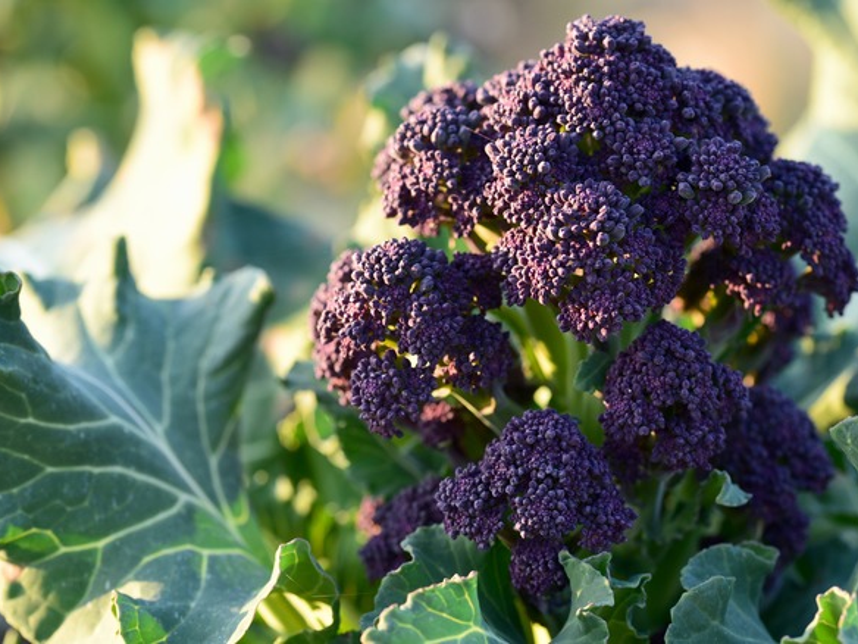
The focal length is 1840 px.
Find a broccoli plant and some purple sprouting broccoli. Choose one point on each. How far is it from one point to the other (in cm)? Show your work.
Broccoli plant: at (603, 285), depth ~ 39.9 cm
Purple sprouting broccoli: at (613, 180), depth ~ 41.4 cm
Difference across the image ~ 2.4 cm
Depth difference = 41.4 - 39.9 = 1.5 cm
Straight-line distance = sqrt(difference across the image**2 + depth difference**2) = sqrt(2.4**2 + 1.5**2) = 2.8 cm
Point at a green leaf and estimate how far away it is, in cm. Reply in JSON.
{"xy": [106, 453], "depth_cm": 45.1}
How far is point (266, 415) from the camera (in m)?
0.553
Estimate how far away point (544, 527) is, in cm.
39.8
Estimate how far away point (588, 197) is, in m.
0.400
